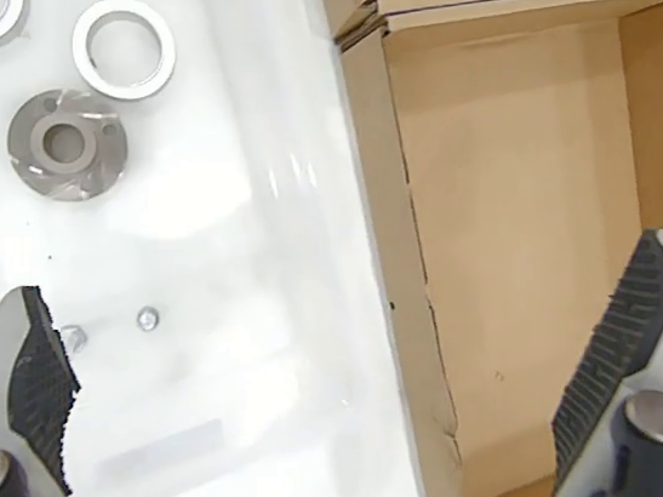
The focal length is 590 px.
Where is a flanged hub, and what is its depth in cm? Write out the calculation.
Pixel: (63, 142)
Endpoints: (66, 90), (66, 201)
Size in pixels = 201 - 90 = 111 px
Physical size ≈ 5.5 cm
Distance from the camera = focal length * physical size / size in pixels = 590 * 5.5 / 111 = 29.2 cm
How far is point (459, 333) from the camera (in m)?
0.380
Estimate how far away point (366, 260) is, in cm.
35.6
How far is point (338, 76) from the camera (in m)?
0.337
